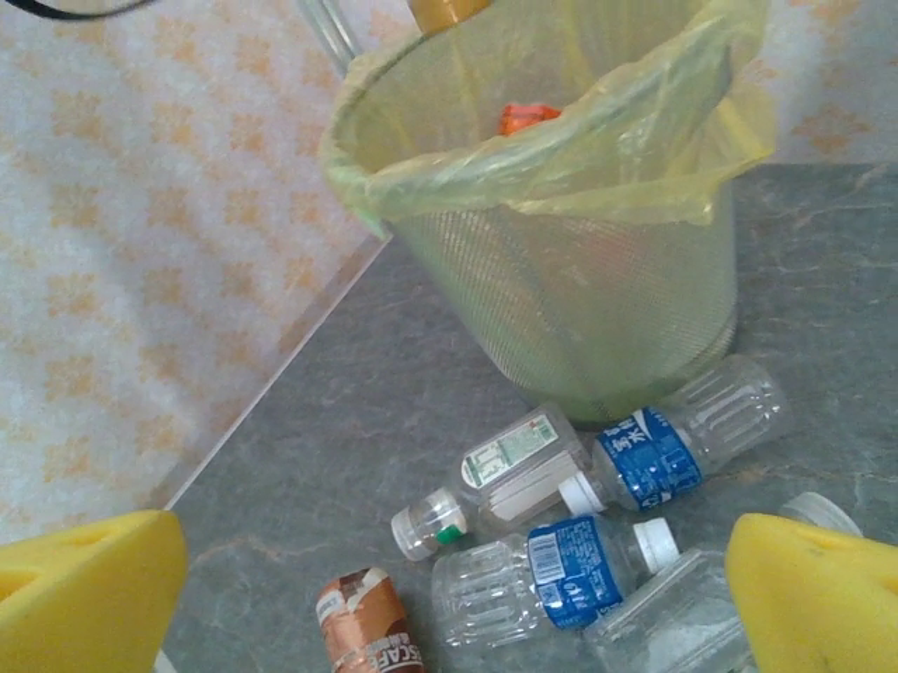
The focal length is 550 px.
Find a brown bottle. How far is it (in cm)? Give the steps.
Position in the image: (372, 638)
Endpoints: (325, 640), (406, 617)
Apparent size = sqrt((406 - 325)**2 + (640 - 617)**2) = 84 px
Actual size ~ 5.8 cm
Distance from the camera = focal length * actual size / apparent size = 550 * 5.8 / 84 = 38.0 cm
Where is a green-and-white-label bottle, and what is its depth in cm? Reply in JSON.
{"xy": [512, 464], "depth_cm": 40.4}
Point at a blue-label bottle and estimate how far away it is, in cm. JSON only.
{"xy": [561, 578], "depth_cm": 33.4}
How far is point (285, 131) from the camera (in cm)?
74.0
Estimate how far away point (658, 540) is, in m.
0.338
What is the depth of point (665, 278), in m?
0.331
